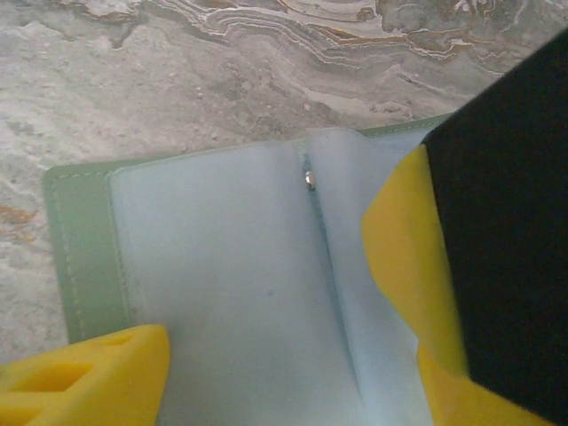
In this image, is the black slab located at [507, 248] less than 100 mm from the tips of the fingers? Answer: Yes
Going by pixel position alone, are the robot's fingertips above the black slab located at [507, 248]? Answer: No
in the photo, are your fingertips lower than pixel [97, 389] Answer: No
